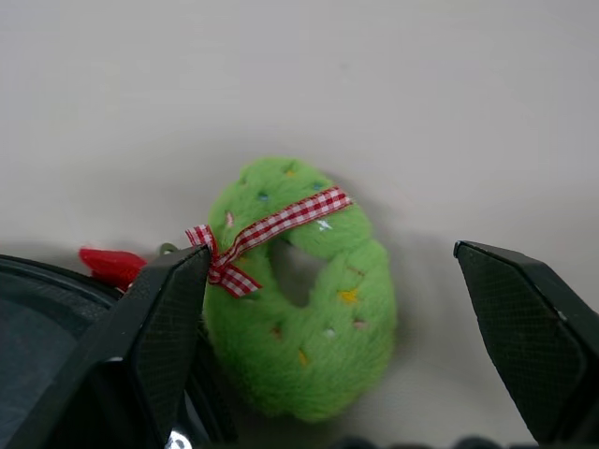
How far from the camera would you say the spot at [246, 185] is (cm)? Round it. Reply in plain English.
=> The z-distance from the camera to the spot at [246, 185] is 11 cm.
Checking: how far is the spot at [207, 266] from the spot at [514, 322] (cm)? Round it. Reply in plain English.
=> The 3D distance between the spot at [207, 266] and the spot at [514, 322] comes to 7 cm.
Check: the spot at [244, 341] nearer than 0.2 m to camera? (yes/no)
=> yes
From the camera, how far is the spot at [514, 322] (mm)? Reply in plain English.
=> The spot at [514, 322] sits 77 mm from the camera.
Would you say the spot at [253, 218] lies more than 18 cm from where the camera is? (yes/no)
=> no
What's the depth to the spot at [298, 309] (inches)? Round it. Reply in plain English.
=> Along the camera's viewing axis, the spot at [298, 309] is 4 in out.
